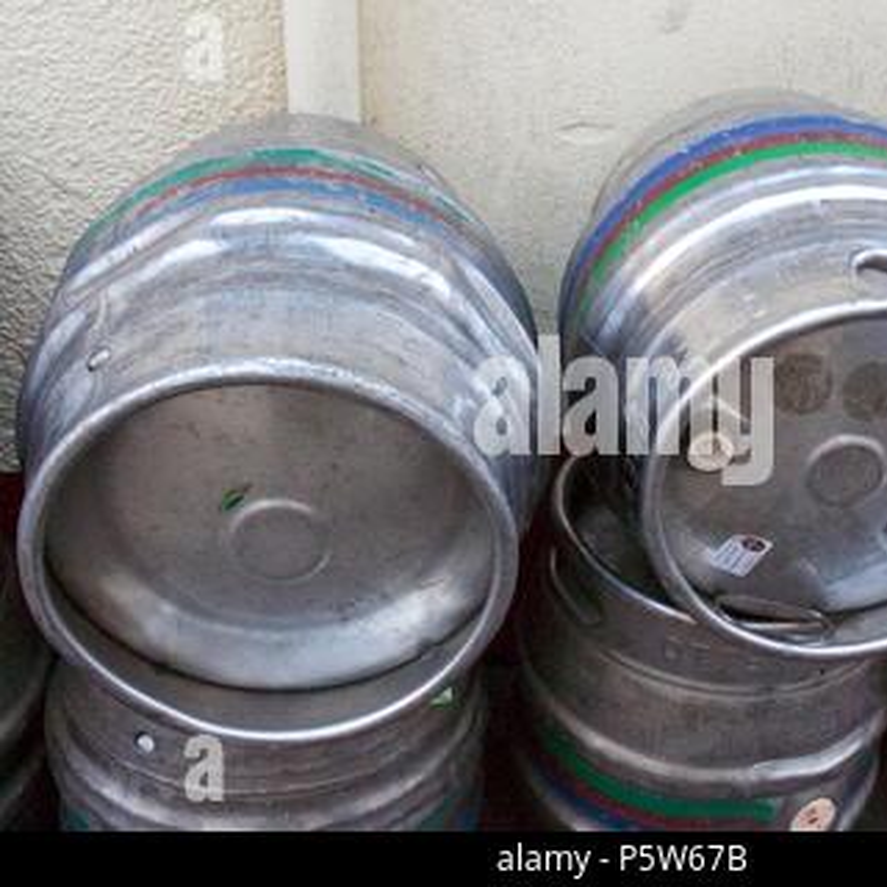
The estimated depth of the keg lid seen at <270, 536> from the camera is 1.56 meters.
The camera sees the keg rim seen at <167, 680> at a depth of 1.58 meters.
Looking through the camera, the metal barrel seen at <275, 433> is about 1.53 meters away.
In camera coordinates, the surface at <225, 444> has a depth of 1.53 meters.
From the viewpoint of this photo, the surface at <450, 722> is 1.77 meters away.
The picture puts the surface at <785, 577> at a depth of 1.67 meters.
